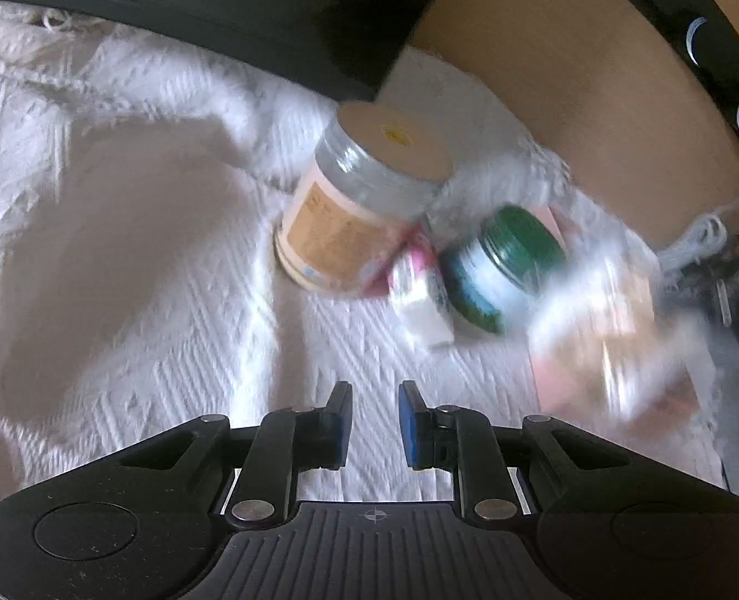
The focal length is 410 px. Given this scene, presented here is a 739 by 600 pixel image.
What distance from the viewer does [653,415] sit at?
0.955 feet

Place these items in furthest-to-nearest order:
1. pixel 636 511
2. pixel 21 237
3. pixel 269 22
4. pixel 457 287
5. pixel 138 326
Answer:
1. pixel 457 287
2. pixel 269 22
3. pixel 138 326
4. pixel 21 237
5. pixel 636 511

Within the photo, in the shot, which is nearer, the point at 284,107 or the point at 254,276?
the point at 254,276

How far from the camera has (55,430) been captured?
0.423 feet

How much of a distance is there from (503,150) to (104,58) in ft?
1.18

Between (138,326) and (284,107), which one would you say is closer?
(138,326)

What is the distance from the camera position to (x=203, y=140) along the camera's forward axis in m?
0.26

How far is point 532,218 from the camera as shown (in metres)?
0.28

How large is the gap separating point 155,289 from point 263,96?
7.01 inches

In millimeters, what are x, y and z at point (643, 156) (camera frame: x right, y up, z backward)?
(324, 169, -390)

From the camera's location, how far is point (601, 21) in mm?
286

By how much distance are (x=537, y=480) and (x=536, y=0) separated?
0.39m

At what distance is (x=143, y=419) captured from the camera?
0.509 ft

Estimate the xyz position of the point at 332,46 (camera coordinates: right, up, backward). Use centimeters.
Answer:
(-2.3, 15.3, -21.6)

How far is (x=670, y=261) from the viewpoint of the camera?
46.3 centimetres

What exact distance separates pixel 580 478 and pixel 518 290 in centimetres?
20.8

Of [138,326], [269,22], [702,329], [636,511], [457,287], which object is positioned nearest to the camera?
[636,511]

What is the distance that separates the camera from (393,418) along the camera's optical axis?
221 millimetres

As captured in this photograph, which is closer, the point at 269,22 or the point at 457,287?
the point at 269,22

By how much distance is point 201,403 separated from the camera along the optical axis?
17.4 centimetres

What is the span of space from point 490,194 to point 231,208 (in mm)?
236

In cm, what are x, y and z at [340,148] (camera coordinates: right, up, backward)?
(-1.4, 7.3, -19.1)

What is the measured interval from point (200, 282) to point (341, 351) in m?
0.09
